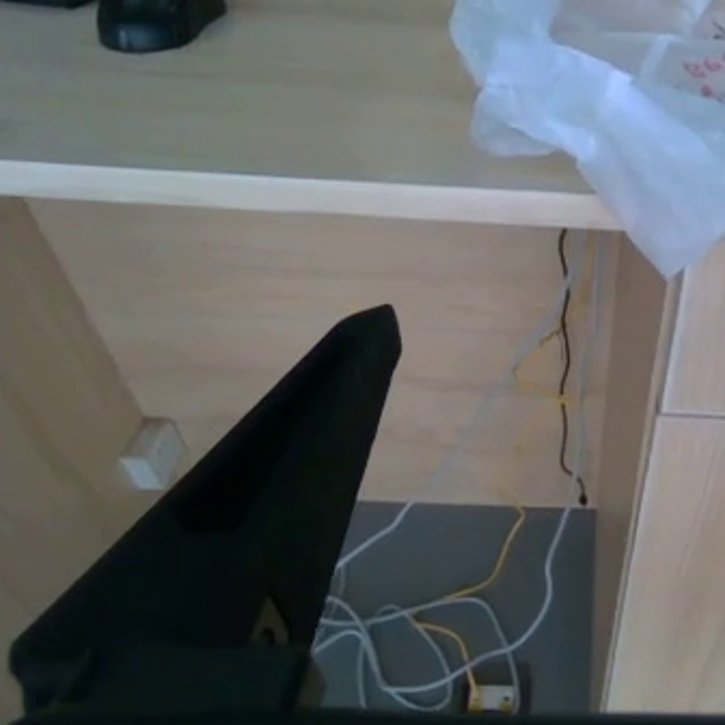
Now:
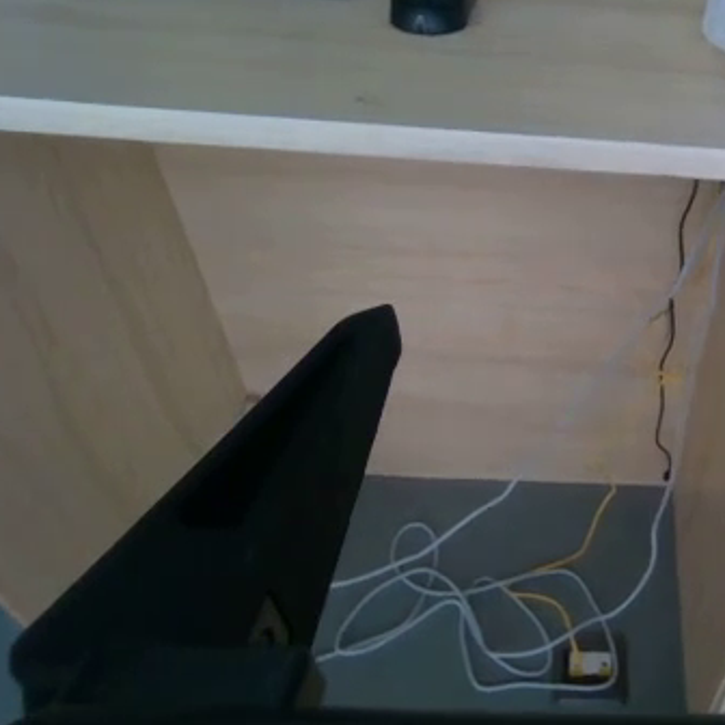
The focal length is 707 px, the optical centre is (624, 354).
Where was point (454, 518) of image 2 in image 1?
[354, 543]
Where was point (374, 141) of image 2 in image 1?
out of view
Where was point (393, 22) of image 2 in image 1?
[101, 38]
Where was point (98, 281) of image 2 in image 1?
out of view
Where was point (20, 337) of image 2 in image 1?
out of view
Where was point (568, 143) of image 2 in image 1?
[204, 178]
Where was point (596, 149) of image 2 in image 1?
[237, 185]
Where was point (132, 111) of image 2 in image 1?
out of view
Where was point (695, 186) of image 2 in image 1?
hidden
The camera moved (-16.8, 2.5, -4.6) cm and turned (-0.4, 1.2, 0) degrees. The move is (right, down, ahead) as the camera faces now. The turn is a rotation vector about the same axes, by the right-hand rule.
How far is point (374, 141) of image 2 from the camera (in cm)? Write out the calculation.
Same point in image 1: out of view, so can't triangulate
Estimated depth ≈ 35.3 cm
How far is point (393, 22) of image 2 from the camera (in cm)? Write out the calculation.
Same point in image 1: (101, 38)
Lens distortion: too large to triangulate
Estimated depth ≈ 45.3 cm
